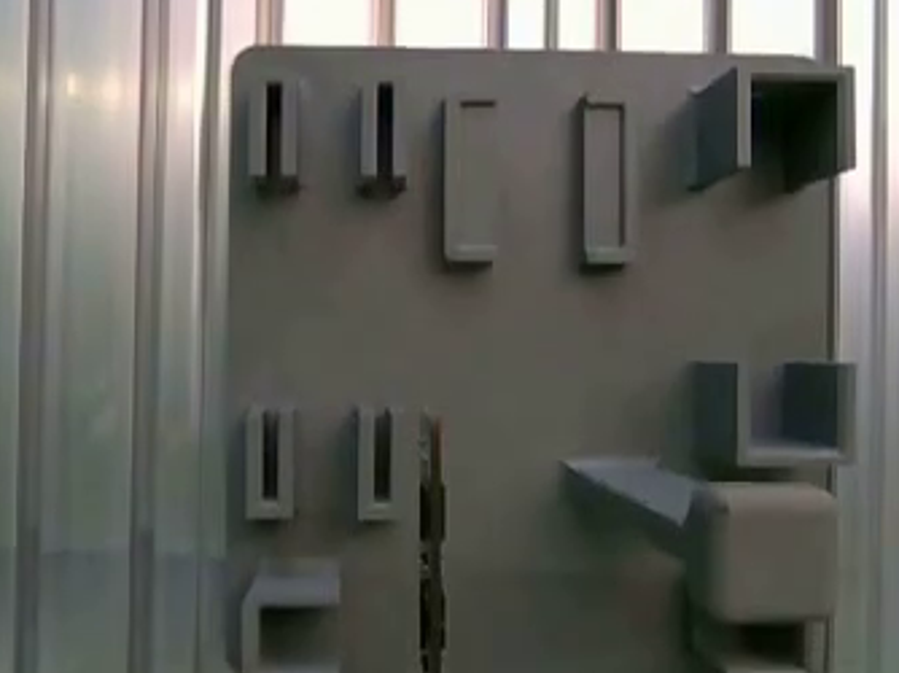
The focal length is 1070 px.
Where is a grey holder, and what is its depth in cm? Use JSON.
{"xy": [773, 117], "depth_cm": 36.7}
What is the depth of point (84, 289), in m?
0.37
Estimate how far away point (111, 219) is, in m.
0.37
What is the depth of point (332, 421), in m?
0.36
